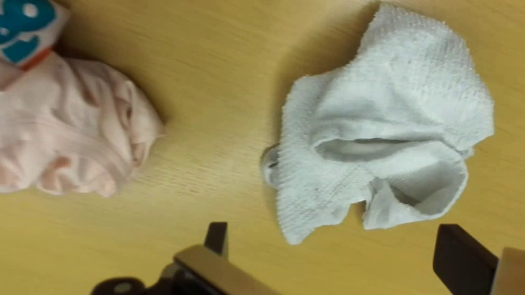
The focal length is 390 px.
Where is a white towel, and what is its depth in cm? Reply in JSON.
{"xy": [396, 95], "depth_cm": 29.4}
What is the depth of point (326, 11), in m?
0.30
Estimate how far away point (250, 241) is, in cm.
41.9
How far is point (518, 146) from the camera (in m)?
0.36
